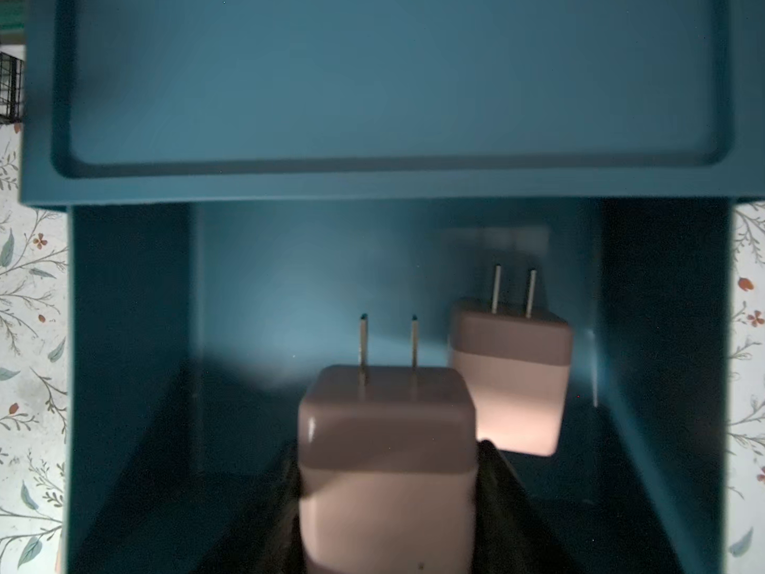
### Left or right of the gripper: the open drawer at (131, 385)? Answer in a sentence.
I'm going with left.

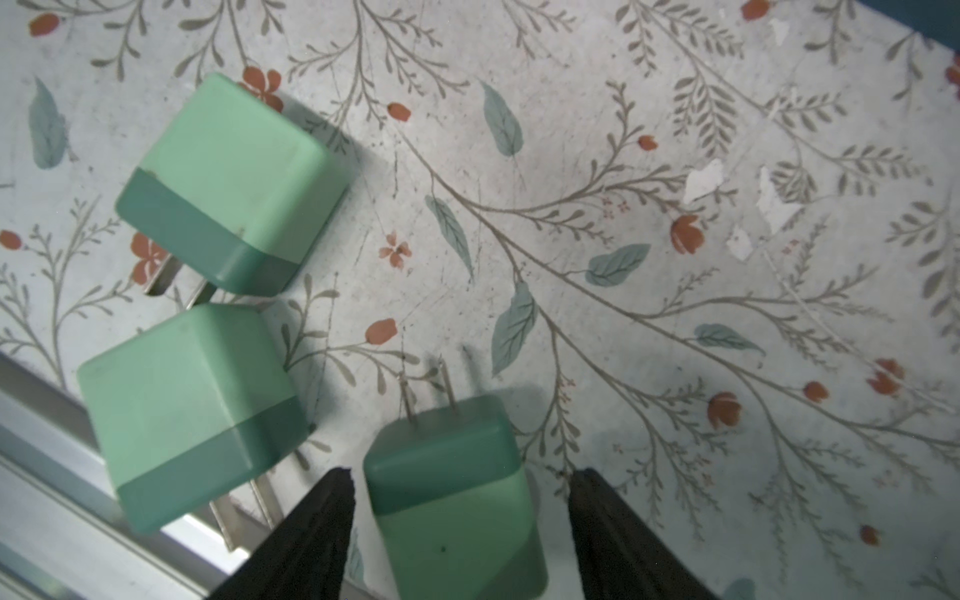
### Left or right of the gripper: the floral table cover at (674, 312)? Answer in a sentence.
I'm going with right.

